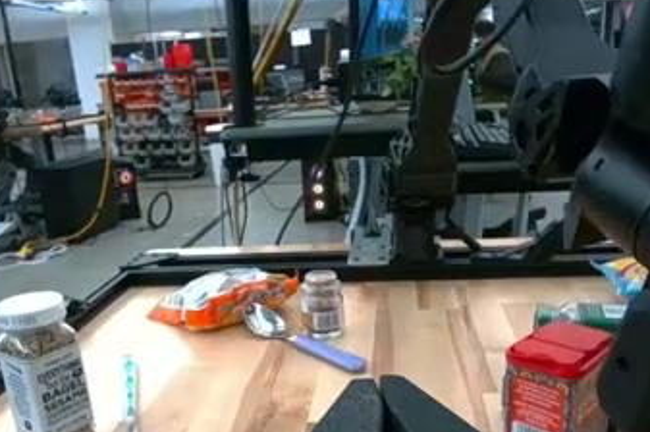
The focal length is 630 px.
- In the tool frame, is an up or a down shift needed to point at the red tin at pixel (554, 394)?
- Down.
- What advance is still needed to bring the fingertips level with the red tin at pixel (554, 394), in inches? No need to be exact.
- Approximately 9 inches.
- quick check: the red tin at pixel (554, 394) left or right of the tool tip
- right
